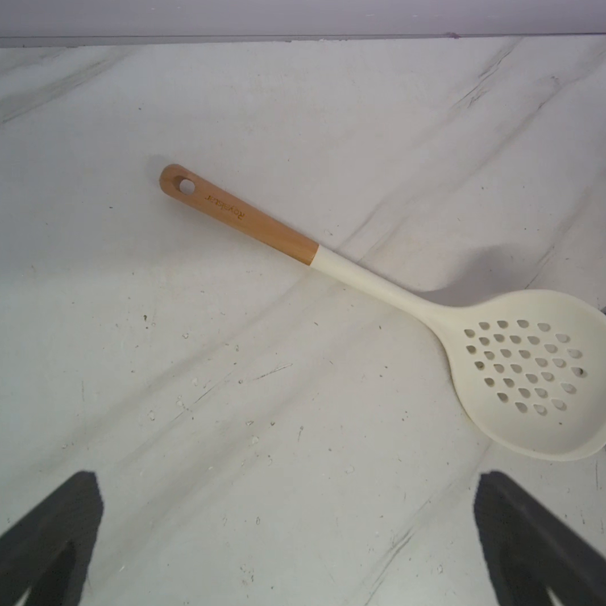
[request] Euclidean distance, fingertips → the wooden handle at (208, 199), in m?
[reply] 0.217 m.
